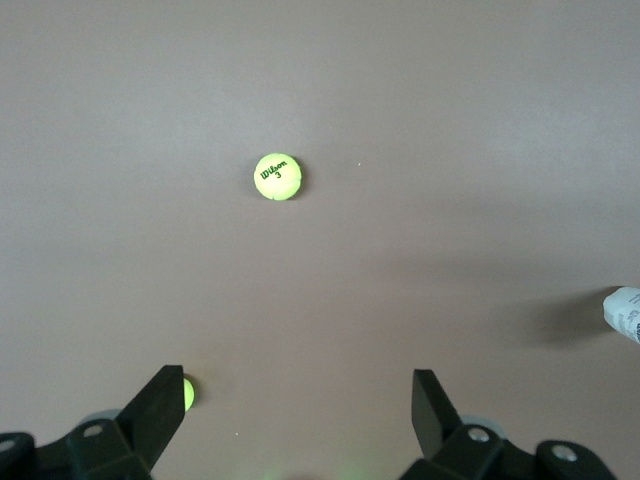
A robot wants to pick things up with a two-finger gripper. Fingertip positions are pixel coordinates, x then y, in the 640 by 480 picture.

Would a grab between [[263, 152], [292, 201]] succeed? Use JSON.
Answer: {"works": true}

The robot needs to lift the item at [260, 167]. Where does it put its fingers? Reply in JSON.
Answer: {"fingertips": [[273, 147], [285, 206]]}

